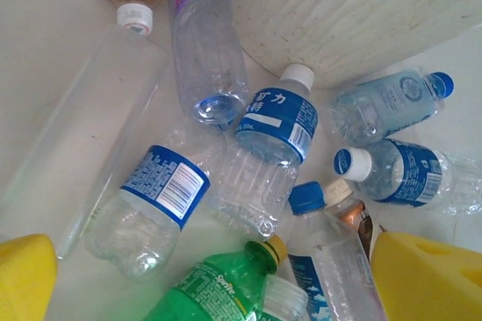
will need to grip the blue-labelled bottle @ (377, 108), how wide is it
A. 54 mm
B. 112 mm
A
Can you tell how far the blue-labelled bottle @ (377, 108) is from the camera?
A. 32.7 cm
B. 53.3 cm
A
